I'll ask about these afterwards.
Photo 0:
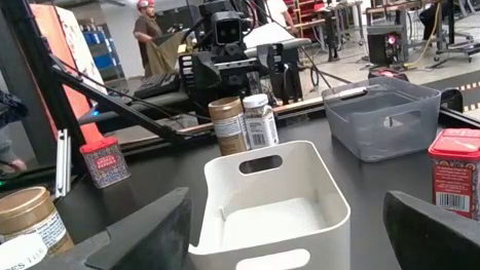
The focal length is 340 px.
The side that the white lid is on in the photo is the left.
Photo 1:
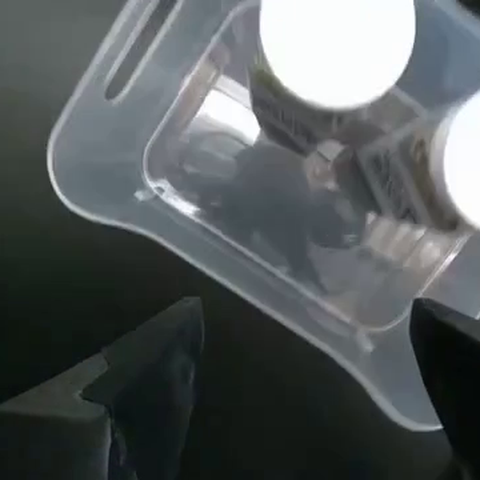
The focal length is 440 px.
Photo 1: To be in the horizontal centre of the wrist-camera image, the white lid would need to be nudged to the left.
